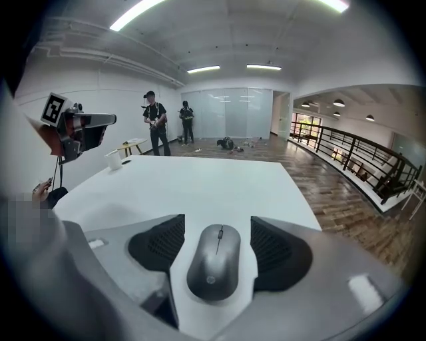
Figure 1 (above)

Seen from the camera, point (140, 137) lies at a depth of 8.3 ft.
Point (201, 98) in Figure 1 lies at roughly 12.6 ft from the camera.
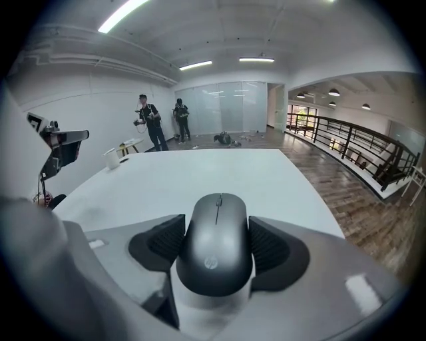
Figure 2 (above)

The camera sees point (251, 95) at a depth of 11.3 ft.
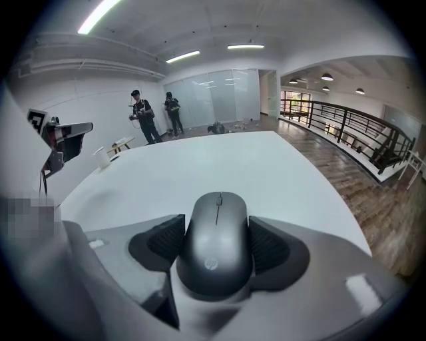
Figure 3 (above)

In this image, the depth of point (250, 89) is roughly 10.8 ft.
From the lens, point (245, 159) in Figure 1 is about 7.2 ft away.
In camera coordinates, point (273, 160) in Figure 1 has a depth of 6.9 ft.
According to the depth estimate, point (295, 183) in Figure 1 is 4.4 ft from the camera.
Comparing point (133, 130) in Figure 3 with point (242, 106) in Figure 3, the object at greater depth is point (242, 106) in Figure 3.
